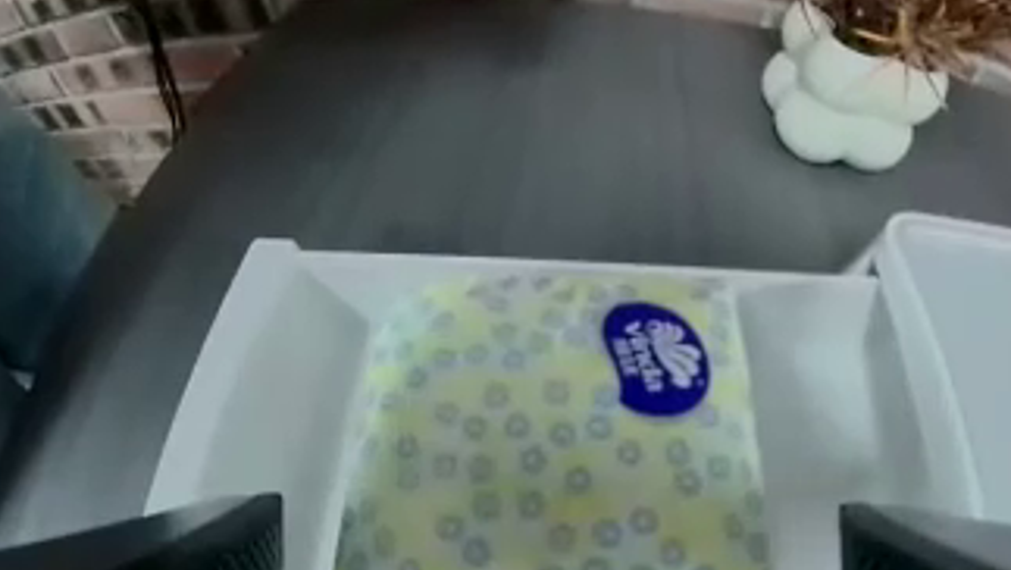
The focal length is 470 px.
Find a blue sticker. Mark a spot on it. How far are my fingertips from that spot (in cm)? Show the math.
Where the fingertips would meet: pixel (520, 502), depth ≈ 10.7 cm
Blue sticker: pixel (658, 355), depth ≈ 10.2 cm
Ahead = object depth − fingertip depth = 10.2 − 10.7 = -0.5 cm
Right of the fingertips ≈ 3.1 cm
Down from the fingertips ≈ -3.6 cm
Total distance = √(ahead² + right² + down²) = √((-0.5)² + 3.1² + (-3.6)²) = 4.8 cm
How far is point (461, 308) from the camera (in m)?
0.113
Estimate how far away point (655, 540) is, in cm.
8.2
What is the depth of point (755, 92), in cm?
32.0
